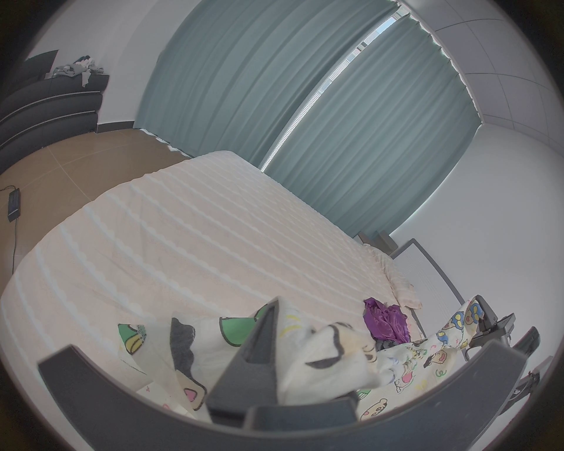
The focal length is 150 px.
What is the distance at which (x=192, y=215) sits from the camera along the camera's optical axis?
39.0cm

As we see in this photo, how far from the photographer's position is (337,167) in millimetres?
1355

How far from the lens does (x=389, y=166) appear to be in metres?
1.29

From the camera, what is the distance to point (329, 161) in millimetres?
1326

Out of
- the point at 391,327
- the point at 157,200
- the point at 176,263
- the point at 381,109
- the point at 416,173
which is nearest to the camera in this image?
the point at 176,263

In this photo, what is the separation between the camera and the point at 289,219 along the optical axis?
0.76 meters

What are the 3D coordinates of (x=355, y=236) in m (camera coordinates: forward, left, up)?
(1.810, -0.948, -0.141)

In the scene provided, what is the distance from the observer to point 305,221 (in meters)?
0.88

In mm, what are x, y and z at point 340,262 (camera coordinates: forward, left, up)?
(773, -319, -203)

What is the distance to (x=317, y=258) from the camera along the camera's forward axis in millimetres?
649

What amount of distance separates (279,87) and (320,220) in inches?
45.34

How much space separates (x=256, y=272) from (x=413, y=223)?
6.463 feet

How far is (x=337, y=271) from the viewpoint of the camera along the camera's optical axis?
26.92 inches

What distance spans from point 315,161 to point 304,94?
60.5 cm

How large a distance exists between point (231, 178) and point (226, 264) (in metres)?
0.49

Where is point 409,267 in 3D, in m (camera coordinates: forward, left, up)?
(1.241, -1.321, -0.432)

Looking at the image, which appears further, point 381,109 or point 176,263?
point 381,109

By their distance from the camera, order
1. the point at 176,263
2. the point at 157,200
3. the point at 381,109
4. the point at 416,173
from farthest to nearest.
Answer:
the point at 416,173
the point at 381,109
the point at 157,200
the point at 176,263

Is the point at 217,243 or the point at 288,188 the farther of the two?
the point at 288,188

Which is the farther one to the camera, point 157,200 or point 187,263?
point 157,200

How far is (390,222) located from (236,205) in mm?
1918

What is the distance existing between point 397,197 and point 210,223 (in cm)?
191.5

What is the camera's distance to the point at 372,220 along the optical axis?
167.2 centimetres
